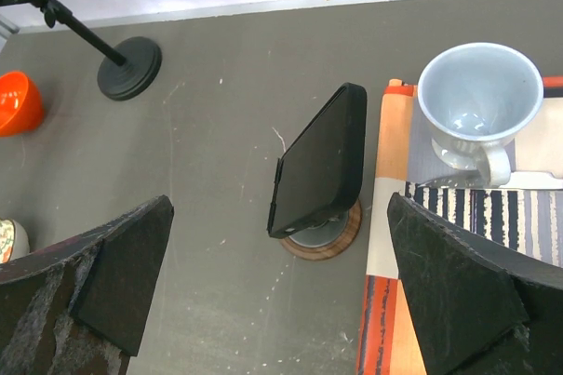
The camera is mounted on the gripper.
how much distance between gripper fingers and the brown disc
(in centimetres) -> 22.2
